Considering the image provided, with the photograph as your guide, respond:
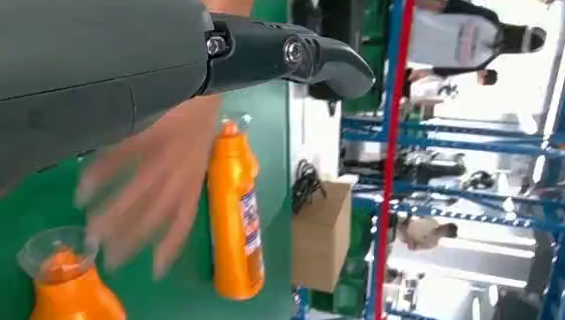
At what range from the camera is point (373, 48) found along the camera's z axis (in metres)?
2.655

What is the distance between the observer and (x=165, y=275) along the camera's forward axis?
56.4 centimetres

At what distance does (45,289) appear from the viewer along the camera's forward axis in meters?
0.336

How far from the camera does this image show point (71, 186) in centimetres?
40.3

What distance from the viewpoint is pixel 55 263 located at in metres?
0.332

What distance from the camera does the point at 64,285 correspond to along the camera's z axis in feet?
1.112
